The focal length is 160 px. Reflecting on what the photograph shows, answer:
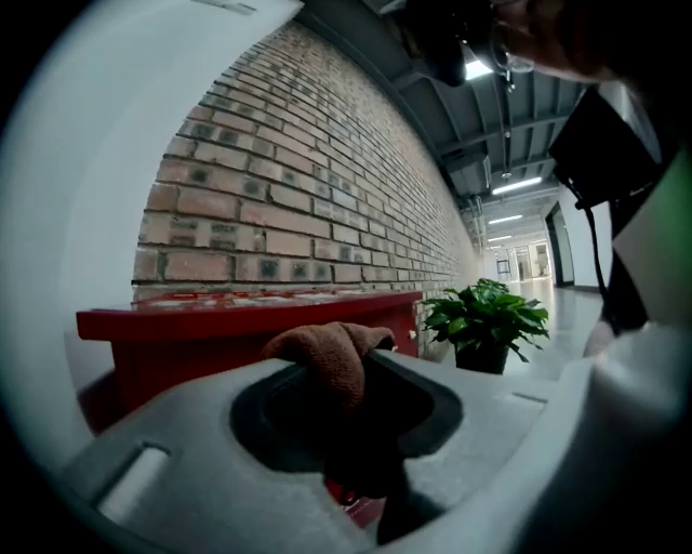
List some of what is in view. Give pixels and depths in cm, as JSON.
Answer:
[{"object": "brown cloth", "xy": [325, 352], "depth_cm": 9.4}, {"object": "potted plant", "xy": [486, 319], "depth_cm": 48.3}]

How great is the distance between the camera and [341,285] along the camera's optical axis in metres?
0.454

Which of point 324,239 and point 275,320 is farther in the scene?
point 324,239

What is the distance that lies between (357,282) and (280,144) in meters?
0.454

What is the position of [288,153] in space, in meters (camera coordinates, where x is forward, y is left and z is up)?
(0.369, 0.153, 0.321)

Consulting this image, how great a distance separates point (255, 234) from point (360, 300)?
0.265 metres

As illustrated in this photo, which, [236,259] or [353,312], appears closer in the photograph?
[353,312]

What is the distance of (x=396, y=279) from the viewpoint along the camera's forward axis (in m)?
0.681

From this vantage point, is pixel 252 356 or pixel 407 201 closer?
pixel 252 356

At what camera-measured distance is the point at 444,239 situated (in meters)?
1.561

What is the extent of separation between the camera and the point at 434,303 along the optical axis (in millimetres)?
690

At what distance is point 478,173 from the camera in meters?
2.241

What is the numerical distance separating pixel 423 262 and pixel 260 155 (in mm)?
970

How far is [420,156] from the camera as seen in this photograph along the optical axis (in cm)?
145.0

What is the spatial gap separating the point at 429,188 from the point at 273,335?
6.015 feet

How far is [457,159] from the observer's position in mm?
2176

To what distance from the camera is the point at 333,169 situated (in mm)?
485

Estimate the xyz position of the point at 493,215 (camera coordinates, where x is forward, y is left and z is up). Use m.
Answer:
(3.141, -3.728, 1.424)
